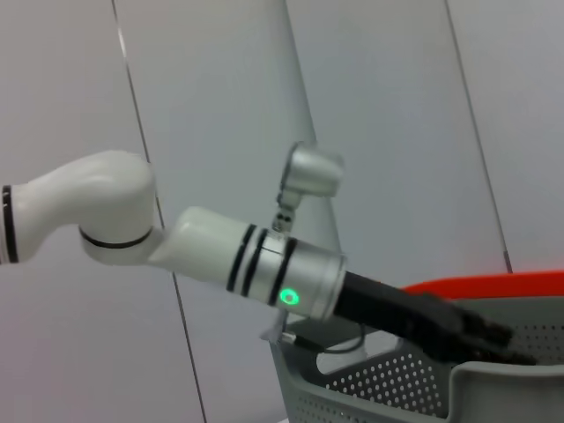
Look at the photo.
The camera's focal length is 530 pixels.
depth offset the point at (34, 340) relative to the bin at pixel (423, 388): 157 millimetres
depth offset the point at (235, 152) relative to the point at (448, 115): 292 millimetres
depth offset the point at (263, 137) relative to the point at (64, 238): 136 millimetres
